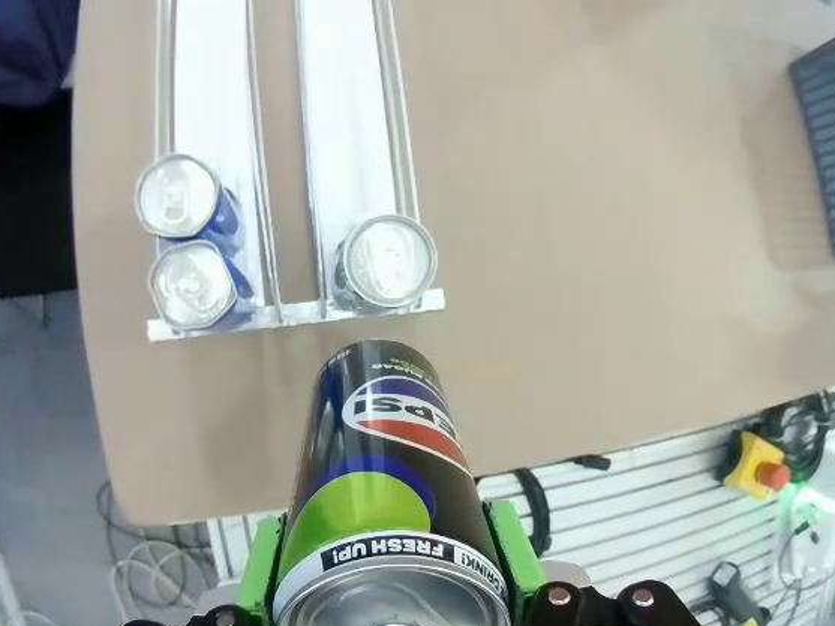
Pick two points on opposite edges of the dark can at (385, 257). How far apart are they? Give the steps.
Actual span ≈ 5.5 cm
Endpoints: (385, 216), (385, 312)
Span in the image = 312 - 216 = 96 px
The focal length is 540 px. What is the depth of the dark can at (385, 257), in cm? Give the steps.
Depth = focal length × actual span / span in the image = 540 × 5.5 / 96 = 30.9 cm
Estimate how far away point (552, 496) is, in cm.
64.0
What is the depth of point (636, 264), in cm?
47.7
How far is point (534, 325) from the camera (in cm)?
47.0
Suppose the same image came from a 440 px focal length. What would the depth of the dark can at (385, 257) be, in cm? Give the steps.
Depth = focal length × actual span / span in the image = 440 × 5.5 / 96 = 25.2 cm
